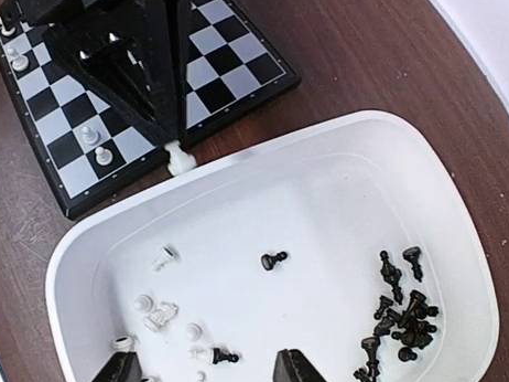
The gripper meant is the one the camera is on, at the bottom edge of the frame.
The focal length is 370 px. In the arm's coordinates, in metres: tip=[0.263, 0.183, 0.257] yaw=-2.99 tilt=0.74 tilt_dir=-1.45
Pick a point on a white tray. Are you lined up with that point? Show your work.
White tray: at (348, 188)
Going straight down, the gripper lands at: (198, 317)
Gap right in the image ≈ 0.153 m
Gap up in the image ≈ 0.119 m
Image right, in the arm's axes = (cos(yaw), sin(yaw)) = (cos(-2.99), sin(-2.99)) = (-0.989, -0.151)
Image up, in the arm's axes = (-sin(yaw), cos(yaw)) = (0.151, -0.989)
Move = gap right × image right + gap up × image up = 0.153 × (-0.989, -0.151) + 0.119 × (0.151, -0.989) = (-0.133, -0.141) m
Target = tip + move = (0.263, 0.183) + (-0.133, -0.141) = (0.130, 0.042) m
Length of the move = √((-0.133)² + (-0.141)²) = 0.194 m
Lined up (within 0.02 m)? 0.194 ≥ 0.02, so no
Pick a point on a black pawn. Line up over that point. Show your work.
Black pawn: at (268, 260)
Going straight down, the gripper lands at: (198, 317)
Gap right in the image ≈ 0.063 m
Gap up in the image ≈ 0.051 m
Image right, in the arm's axes = (cos(yaw), sin(yaw)) = (cos(-2.99), sin(-2.99)) = (-0.989, -0.151)
Image up, in the arm's axes = (-sin(yaw), cos(yaw)) = (0.151, -0.989)
Move = gap right × image right + gap up × image up = 0.063 × (-0.989, -0.151) + 0.051 × (0.151, -0.989) = (-0.055, -0.060) m
Target = tip + move = (0.263, 0.183) + (-0.055, -0.060) = (0.208, 0.123) m
Length of the move = √((-0.055)² + (-0.060)²) = 0.081 m
Lined up already (within 0.02 m)? 0.081 ≥ 0.02, so no
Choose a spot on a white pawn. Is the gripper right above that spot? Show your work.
White pawn: at (104, 156)
Going straight down, the gripper lands at: (198, 317)
Gap right in the image ≈ -0.089 m
Gap up in the image ≈ 0.148 m
Image right, in the arm's axes = (cos(yaw), sin(yaw)) = (cos(-2.99), sin(-2.99)) = (-0.989, -0.151)
Image up, in the arm's axes = (-sin(yaw), cos(yaw)) = (0.151, -0.989)
Move = gap right × image right + gap up × image up = -0.089 × (-0.989, -0.151) + 0.148 × (0.151, -0.989) = (0.110, -0.133) m
Target = tip + move = (0.263, 0.183) + (0.110, -0.133) = (0.373, 0.050) m
Length of the move = √(0.110² + (-0.133)²) = 0.173 m
Lined up (within 0.02 m)? 0.173 ≥ 0.02, so no
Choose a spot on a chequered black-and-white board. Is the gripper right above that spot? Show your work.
Chequered black-and-white board: at (236, 72)
Going straight down, the gripper lands at: (198, 317)
Gap right in the image ≈ 0.041 m
Gap up in the image ≈ 0.244 m
Image right, in the arm's axes = (cos(yaw), sin(yaw)) = (cos(-2.99), sin(-2.99)) = (-0.989, -0.151)
Image up, in the arm's axes = (-sin(yaw), cos(yaw)) = (0.151, -0.989)
Move = gap right × image right + gap up × image up = 0.041 × (-0.989, -0.151) + 0.244 × (0.151, -0.989) = (-0.004, -0.248) m
Target = tip + move = (0.263, 0.183) + (-0.004, -0.248) = (0.259, -0.065) m
Length of the move = √((-0.004)² + (-0.248)²) = 0.248 m
Lined up (within 0.02 m)? 0.248 ≥ 0.02, so no
